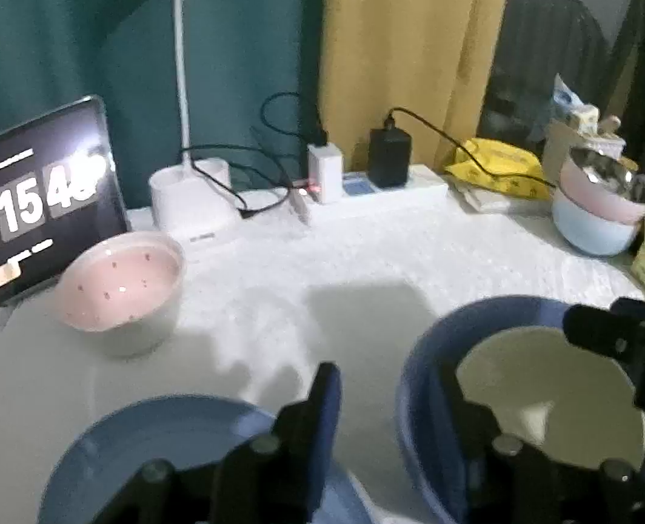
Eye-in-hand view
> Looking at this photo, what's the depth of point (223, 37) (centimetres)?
That's 34.3cm.
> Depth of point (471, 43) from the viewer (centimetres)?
Somewhere near 37.4cm.
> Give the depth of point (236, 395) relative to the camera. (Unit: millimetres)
About 250mm.
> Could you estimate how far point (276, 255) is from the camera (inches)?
It's about 14.9in away.
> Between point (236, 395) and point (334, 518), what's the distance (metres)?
That's roughly 0.117m.
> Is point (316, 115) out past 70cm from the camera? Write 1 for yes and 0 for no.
0
